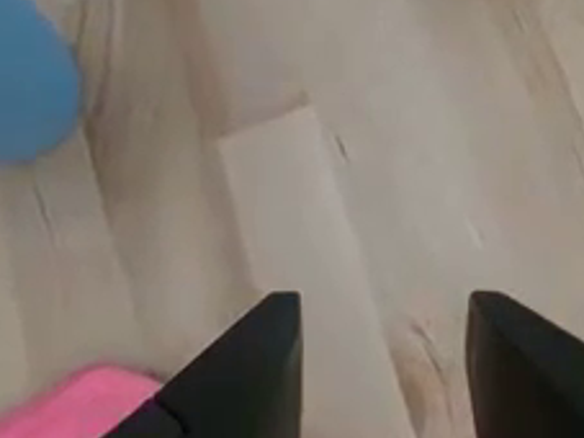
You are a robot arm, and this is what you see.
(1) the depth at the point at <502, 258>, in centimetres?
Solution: Close to 30.0 cm.
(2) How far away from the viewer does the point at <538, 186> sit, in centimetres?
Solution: Its depth is about 30.1 cm.
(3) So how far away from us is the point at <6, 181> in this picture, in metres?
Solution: Roughly 0.347 m.
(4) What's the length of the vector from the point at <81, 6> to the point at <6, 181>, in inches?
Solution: That's roughly 3.1 in.
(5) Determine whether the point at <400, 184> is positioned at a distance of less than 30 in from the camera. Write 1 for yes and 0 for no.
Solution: 1
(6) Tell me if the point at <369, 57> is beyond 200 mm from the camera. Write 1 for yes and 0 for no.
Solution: 1
